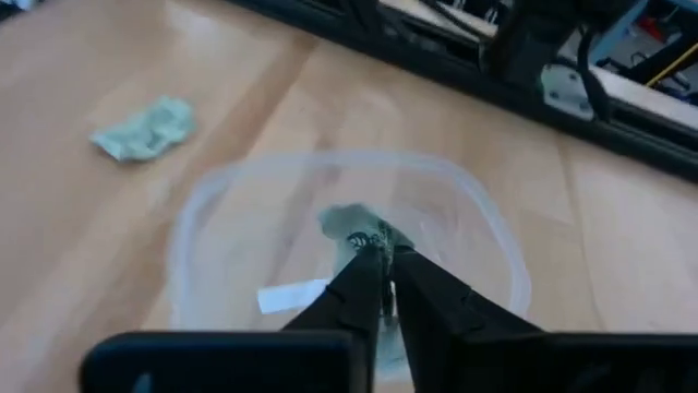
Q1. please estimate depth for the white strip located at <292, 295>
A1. It's 16.5 cm away.

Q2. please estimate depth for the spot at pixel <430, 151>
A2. It's 25.2 cm away.

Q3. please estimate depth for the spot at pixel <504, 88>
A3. It's 30.5 cm away.

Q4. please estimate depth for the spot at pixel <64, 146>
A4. It's 18.0 cm away.

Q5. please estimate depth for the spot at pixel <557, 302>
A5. It's 20.4 cm away.

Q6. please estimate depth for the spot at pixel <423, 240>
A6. It's 20.4 cm away.

